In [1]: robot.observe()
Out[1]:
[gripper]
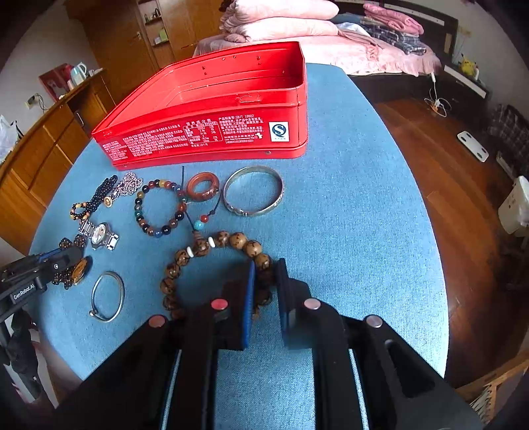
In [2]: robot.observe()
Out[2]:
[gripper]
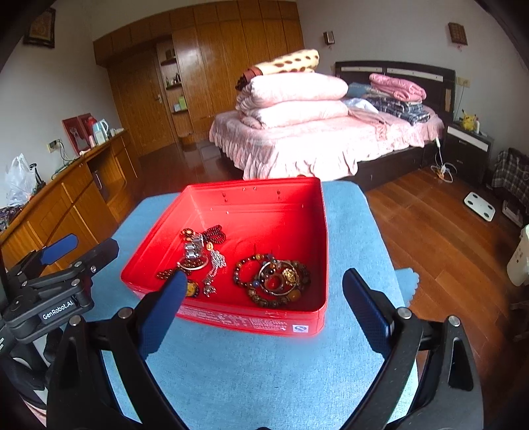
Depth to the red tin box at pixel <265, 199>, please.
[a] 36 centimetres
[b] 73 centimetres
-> [a] 36 centimetres
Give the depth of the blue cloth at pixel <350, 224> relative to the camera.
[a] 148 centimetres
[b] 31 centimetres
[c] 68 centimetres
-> [b] 31 centimetres
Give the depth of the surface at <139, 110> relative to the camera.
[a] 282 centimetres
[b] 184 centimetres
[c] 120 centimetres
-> [a] 282 centimetres
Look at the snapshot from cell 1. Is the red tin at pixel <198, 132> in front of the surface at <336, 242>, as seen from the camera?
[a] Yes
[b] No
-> [b] No
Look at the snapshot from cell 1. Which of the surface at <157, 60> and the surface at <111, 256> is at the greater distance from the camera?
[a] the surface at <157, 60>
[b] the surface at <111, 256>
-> [a] the surface at <157, 60>
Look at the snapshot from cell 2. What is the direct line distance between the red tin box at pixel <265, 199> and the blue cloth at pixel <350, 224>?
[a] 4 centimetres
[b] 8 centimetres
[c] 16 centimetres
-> [c] 16 centimetres
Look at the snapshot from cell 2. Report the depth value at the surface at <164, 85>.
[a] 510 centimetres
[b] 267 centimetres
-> [b] 267 centimetres
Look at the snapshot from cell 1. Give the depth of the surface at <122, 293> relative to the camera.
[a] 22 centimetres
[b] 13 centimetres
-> [b] 13 centimetres
